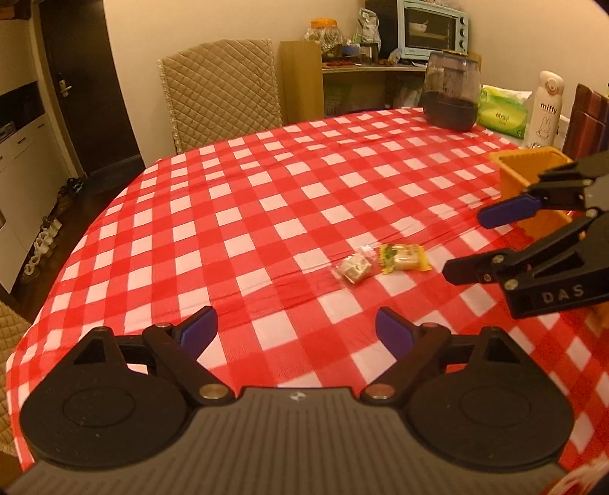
**What depth does the camera see the spot at pixel (308, 415) at? Reply in plain English.**
About 5.2cm from the camera.

**Let me know the depth of the spot at pixel (319, 204). Reply in plain English.**
Approximately 32.2cm.

**Tell me if the spot at pixel (474, 233) is farther away than the spot at pixel (313, 148). True or false?**
False.

**Tell me if the spot at pixel (370, 34) is beyond 200cm from the camera. True or false?**
False.

